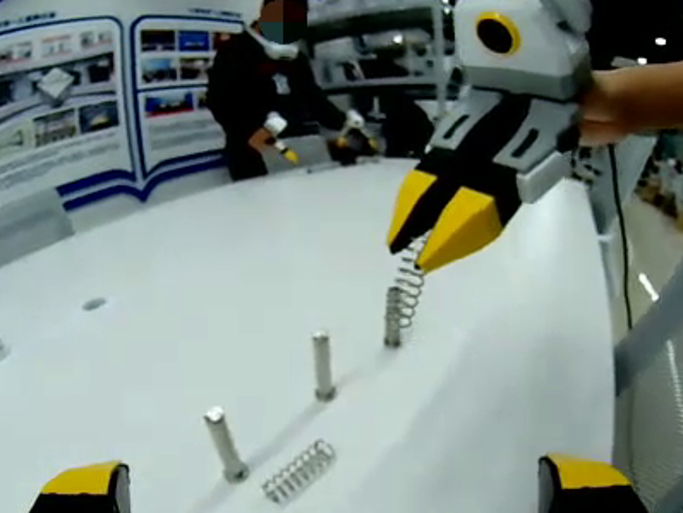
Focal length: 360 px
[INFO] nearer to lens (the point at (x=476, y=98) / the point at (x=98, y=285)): point at (x=476, y=98)
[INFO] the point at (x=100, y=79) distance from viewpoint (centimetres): 163
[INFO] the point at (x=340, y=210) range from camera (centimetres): 81
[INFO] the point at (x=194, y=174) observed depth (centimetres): 237
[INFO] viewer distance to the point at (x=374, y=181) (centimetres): 116
